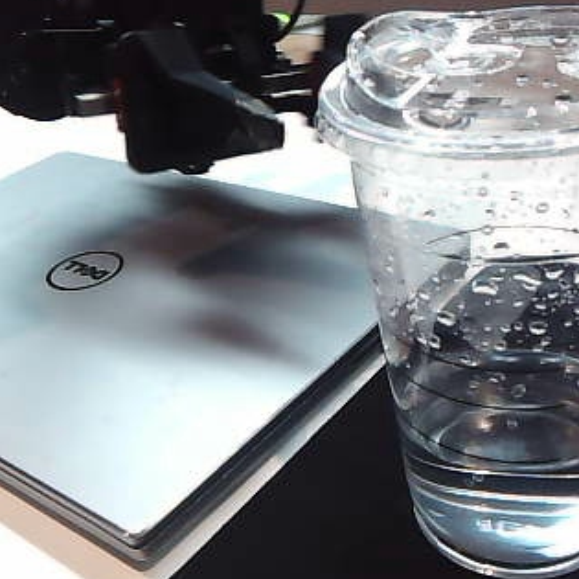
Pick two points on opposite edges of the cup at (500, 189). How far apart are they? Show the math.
Real span: about 14.7 cm
Opposite edges: (413, 506), (551, 8)
Span in the image = sqrt((551 - 413)^2 + (506 - 8)^2) = 517 px
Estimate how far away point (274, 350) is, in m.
0.35
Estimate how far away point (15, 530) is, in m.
0.31
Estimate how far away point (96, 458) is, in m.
0.31
